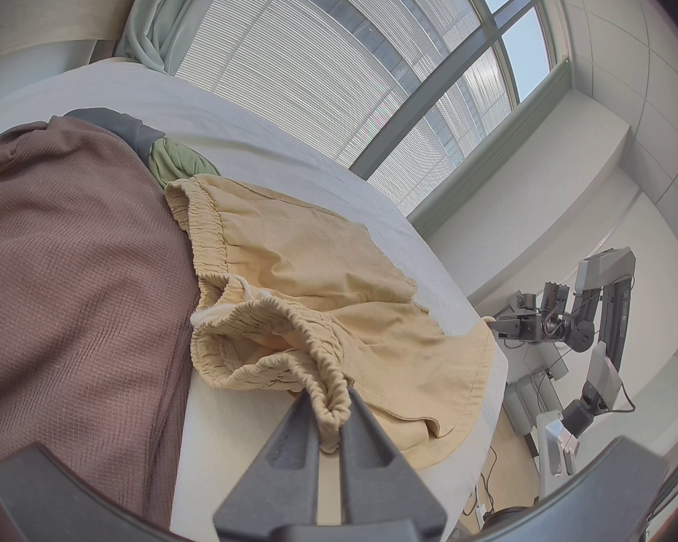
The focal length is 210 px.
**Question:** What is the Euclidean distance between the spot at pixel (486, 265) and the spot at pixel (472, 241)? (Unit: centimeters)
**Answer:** About 26.5 cm.

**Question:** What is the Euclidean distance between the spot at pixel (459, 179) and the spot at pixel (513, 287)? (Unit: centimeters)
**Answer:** About 141.2 cm.

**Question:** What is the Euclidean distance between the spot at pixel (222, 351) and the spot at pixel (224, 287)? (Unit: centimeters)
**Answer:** About 4.7 cm.

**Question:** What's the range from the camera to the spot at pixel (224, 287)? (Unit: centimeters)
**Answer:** About 14.1 cm.

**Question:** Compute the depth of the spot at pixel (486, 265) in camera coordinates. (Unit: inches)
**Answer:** About 71.3 in.

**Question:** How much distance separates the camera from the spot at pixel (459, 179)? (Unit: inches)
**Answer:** About 66.9 in.

